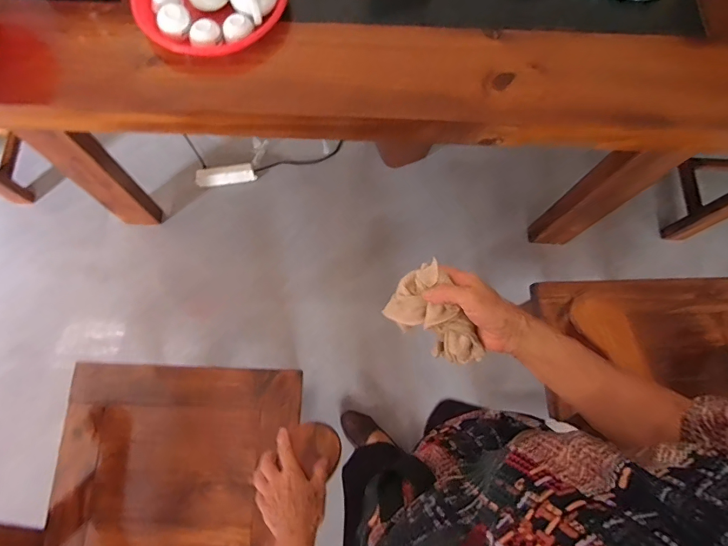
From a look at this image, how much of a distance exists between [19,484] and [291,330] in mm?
1079

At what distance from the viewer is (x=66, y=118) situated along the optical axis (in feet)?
2.302

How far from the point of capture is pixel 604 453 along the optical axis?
28.0 cm

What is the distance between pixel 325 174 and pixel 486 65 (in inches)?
30.54

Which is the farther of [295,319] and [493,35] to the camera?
[295,319]

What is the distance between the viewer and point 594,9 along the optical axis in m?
0.809

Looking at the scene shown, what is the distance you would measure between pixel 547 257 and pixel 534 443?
1.192 meters

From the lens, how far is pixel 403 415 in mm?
1314

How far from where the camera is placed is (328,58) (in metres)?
0.691

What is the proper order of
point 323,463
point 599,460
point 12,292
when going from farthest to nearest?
point 12,292, point 323,463, point 599,460

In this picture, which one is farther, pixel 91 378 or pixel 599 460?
pixel 91 378

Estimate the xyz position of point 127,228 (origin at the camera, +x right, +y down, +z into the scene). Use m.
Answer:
(-0.830, -0.154, 1.458)

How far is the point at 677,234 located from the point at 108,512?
66.60 inches

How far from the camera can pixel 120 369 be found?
0.872 meters

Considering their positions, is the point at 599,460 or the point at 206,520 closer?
the point at 599,460

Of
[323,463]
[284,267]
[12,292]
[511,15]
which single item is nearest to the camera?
[323,463]

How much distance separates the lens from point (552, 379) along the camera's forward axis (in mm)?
439

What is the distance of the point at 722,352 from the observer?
0.945 m

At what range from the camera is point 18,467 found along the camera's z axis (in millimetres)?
1406

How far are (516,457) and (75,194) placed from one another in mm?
1561

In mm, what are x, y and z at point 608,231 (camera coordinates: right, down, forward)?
(771, -134, 1417)

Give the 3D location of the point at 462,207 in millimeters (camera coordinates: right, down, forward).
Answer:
(322, -217, 1442)

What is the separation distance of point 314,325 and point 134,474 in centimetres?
62.7
